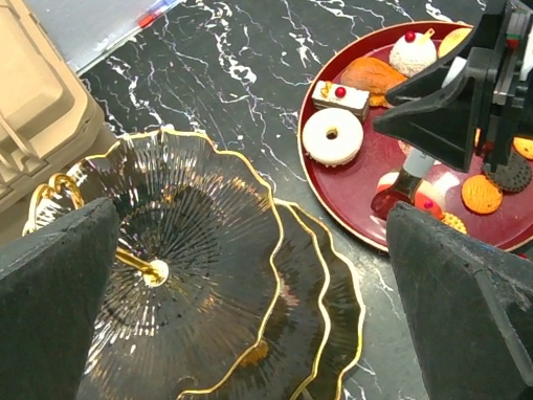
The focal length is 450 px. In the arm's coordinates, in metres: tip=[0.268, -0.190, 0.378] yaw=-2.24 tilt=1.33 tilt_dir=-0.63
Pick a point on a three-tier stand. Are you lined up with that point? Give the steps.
Three-tier stand: pixel (199, 201)
Where the gripper would land if it went straight down: (305, 300)
Error right in the picture ≈ -0.057 m
Error up in the picture ≈ 0.048 m
Picture right, in the arm's axes = (cos(yaw), sin(yaw)) = (cos(-2.24), sin(-2.24)) = (-0.620, -0.784)
Picture up, in the arm's axes = (-sin(yaw), cos(yaw)) = (0.784, -0.620)
Move = error right * picture right + error up * picture up = -0.057 * (-0.620, -0.784) + 0.048 * (0.784, -0.620) = (0.073, 0.015) m
Target = tip + move = (0.268, -0.190) + (0.073, 0.015) = (0.341, -0.175) m
Length of the move = sqrt(0.073^2 + 0.015^2) = 0.075 m
Lined up (within 0.02 m)? 0.075 >= 0.02, so no
